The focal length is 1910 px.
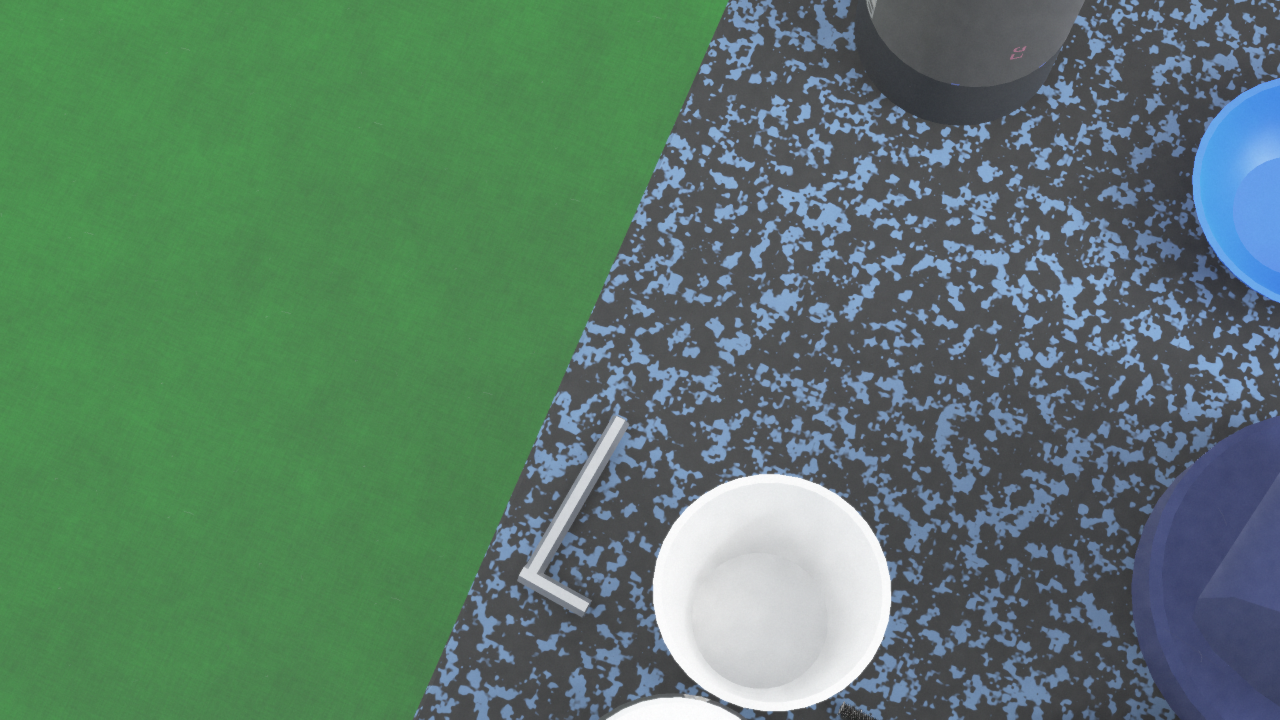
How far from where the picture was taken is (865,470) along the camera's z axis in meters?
0.77

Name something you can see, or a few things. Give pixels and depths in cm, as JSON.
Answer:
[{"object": "hex key", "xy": [565, 521], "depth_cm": 76.0}]

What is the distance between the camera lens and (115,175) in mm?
1492

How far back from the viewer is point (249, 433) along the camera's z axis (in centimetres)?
143.4

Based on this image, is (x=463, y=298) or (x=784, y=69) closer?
(x=784, y=69)

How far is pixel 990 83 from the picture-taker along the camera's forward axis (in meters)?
0.77

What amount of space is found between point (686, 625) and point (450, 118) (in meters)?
0.84

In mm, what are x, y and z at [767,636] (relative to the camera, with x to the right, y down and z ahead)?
(50, 109, 750)

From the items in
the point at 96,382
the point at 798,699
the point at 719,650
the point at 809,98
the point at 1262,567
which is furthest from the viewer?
the point at 96,382

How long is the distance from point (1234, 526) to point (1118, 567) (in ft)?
0.17

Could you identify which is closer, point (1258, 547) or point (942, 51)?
point (1258, 547)

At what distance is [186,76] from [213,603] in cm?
42.2

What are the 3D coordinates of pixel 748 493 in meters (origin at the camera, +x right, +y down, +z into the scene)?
(0.040, 0.049, 0.701)

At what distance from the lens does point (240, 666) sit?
1386mm

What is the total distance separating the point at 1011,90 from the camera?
0.79 meters

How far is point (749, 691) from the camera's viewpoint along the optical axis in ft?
2.36

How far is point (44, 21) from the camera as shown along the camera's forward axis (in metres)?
1.53

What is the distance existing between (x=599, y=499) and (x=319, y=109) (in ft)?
2.67
